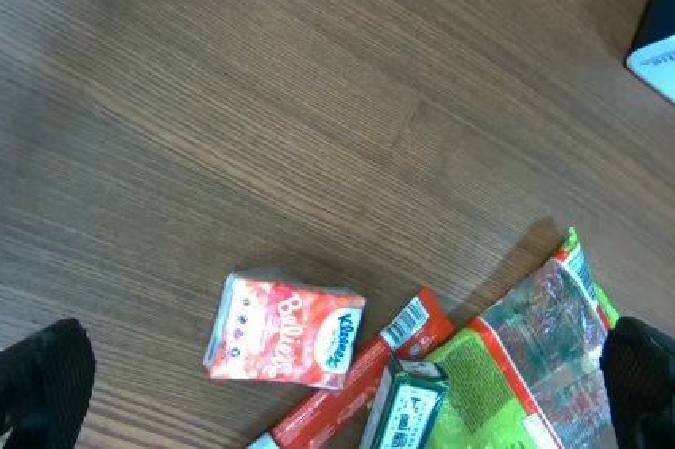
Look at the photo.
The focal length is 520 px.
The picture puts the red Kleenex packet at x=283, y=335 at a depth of 0.260 meters.
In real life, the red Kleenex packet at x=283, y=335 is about 0.072 meters long.
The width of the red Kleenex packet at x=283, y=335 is 0.049 meters.
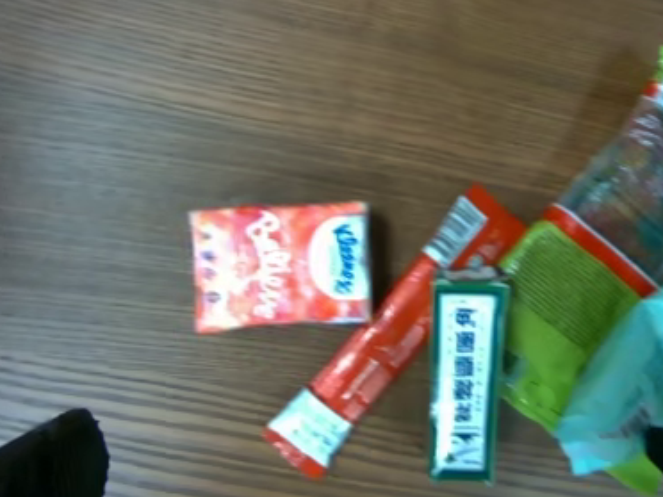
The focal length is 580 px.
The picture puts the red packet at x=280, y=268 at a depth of 0.237 meters.
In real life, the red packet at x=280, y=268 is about 0.069 meters long.
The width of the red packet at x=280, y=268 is 0.048 meters.
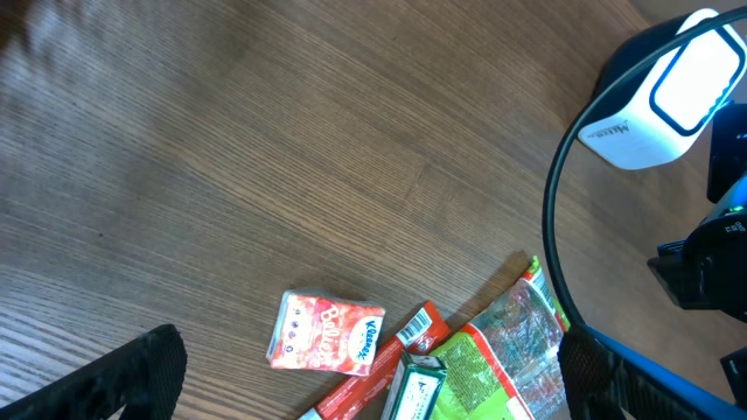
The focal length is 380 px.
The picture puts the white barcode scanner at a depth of 0.332 meters.
